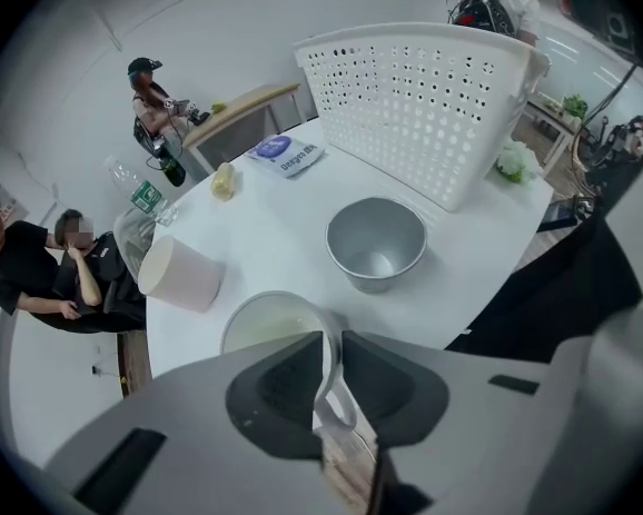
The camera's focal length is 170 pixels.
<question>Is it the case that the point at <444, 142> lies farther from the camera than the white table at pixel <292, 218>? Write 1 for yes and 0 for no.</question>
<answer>0</answer>
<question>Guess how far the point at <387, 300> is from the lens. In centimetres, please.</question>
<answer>It's about 17.6 cm away.</answer>
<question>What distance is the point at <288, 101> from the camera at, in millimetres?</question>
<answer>It's roughly 1668 mm from the lens.</answer>
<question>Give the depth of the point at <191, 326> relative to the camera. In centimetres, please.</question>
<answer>That's 22.1 cm.</answer>
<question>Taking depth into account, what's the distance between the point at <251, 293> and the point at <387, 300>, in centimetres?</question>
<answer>Somewhere around 17.4 cm.</answer>
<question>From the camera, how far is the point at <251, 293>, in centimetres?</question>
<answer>About 22.0 cm from the camera.</answer>
